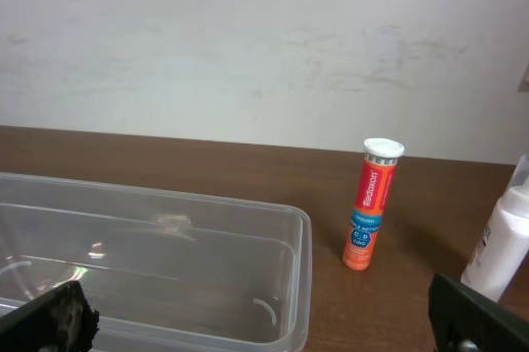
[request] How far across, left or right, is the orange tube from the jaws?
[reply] Right: 11.9 centimetres.
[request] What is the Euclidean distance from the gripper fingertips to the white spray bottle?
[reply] About 27.3 centimetres.
